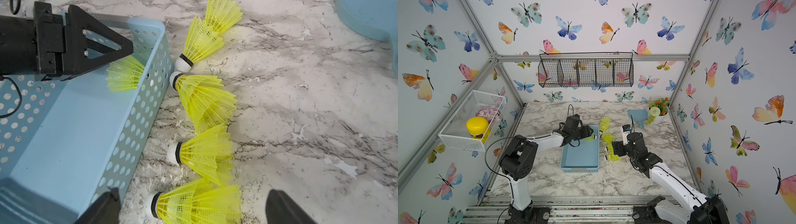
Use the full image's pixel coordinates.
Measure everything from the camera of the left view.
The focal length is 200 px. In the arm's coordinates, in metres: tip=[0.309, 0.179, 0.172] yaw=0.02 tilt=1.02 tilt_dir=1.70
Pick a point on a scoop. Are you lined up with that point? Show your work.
Scoop: pixel (397, 3)
Going straight down, the gripper lands at: (210, 213)
Error right in the picture ≈ 0.295 m
Error up in the picture ≈ 0.258 m
Picture right, in the arm's axes = (cos(yaw), sin(yaw)) = (cos(0.02), sin(0.02)) = (1.000, 0.020)
Picture up, in the arm's axes = (-sin(yaw), cos(yaw)) = (-0.020, 1.000)
Move = error right × picture right + error up × picture up = 0.295 × (1.000, 0.020) + 0.258 × (-0.020, 1.000) = (0.290, 0.264) m
New position = tip + move = (0.309, 0.179) + (0.290, 0.264) = (0.599, 0.443) m
Length of the move = √(0.290² + 0.264²) = 0.392 m
Lined up (within 0.02 m)? 0.392 ≥ 0.02, so no
